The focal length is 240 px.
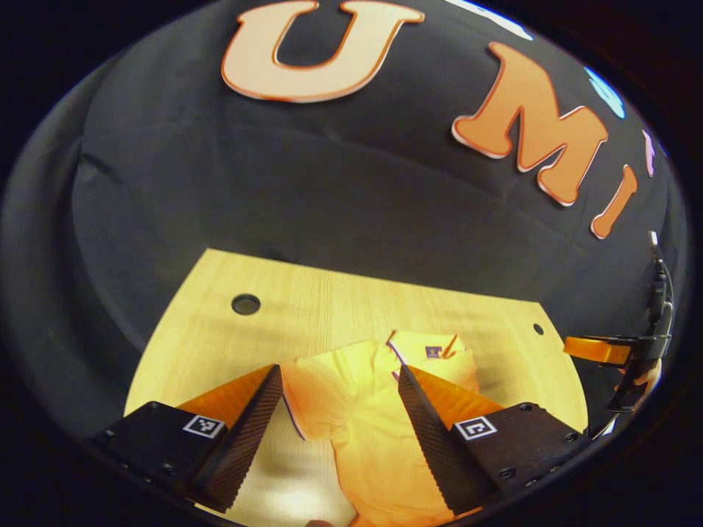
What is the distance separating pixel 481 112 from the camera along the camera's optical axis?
0.873 ft

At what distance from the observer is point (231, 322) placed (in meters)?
0.377

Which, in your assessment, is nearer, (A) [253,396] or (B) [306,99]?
(A) [253,396]

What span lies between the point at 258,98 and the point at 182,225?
0.354 metres

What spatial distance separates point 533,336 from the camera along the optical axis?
1.684ft

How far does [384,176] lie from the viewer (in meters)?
0.389

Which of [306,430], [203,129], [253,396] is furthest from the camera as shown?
[203,129]

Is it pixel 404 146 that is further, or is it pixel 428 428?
pixel 404 146

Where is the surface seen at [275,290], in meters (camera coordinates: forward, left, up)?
(0.478, 0.162, -0.065)

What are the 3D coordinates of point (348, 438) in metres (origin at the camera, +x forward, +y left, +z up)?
(0.244, 0.001, -0.282)

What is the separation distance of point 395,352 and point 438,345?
9.8cm

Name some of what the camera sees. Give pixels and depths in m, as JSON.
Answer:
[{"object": "orange polo shirt", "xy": [363, 417], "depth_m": 0.282}, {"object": "wooden table", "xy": [312, 307], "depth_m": 0.462}]

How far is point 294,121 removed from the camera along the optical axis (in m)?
0.316

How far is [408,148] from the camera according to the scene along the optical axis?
1.131 ft

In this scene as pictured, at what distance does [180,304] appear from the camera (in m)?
0.369

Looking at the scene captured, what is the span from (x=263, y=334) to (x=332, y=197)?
1.032 feet

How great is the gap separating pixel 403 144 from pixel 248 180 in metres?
0.296

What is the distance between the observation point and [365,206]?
439 millimetres
